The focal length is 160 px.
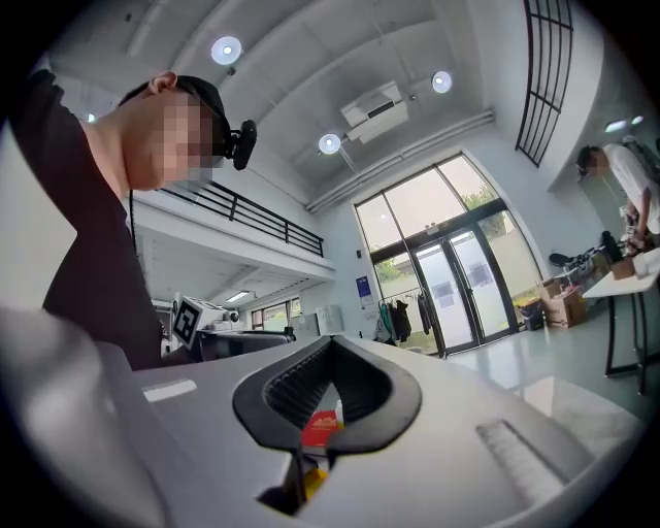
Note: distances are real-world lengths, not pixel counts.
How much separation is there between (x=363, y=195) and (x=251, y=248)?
3385 millimetres

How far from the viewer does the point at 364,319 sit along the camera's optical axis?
3306 mm

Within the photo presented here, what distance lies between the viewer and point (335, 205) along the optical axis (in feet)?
15.50

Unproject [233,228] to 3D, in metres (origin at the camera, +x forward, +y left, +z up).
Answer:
(2.083, 1.499, 0.470)

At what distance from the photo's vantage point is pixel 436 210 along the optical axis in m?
3.25

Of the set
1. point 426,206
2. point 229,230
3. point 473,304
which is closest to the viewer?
point 229,230

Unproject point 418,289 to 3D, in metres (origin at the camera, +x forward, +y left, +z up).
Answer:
(2.958, -1.747, -0.611)

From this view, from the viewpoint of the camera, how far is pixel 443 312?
2725mm

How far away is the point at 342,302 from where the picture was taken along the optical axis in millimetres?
3717

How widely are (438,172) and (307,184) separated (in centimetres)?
398.7

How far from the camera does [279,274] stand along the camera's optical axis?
3.84m

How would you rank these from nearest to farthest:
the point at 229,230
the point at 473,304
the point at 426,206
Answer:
the point at 229,230
the point at 473,304
the point at 426,206

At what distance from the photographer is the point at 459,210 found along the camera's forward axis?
2.95 m

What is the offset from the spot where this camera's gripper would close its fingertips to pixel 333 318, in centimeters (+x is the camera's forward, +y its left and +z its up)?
(332.7, -1.0, -128.5)

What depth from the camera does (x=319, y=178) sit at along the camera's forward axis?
491.9 cm

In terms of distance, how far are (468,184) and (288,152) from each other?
16.147ft

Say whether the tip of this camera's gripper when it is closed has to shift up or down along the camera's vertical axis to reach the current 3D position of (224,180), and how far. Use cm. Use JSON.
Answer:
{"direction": "up", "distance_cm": 160.7}

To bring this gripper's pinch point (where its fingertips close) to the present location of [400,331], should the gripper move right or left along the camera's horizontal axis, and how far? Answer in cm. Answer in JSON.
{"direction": "right", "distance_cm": 128.8}

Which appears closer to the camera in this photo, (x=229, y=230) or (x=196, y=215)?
(x=196, y=215)

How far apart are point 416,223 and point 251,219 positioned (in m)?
3.65

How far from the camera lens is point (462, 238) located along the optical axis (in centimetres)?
283.1

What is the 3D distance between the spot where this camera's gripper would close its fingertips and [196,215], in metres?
2.48

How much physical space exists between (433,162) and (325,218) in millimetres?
3564

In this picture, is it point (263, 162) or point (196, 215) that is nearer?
point (196, 215)

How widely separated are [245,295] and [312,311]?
189.9cm

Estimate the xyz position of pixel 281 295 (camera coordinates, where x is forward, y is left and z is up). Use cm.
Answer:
(485.7, 170.7, -116.5)
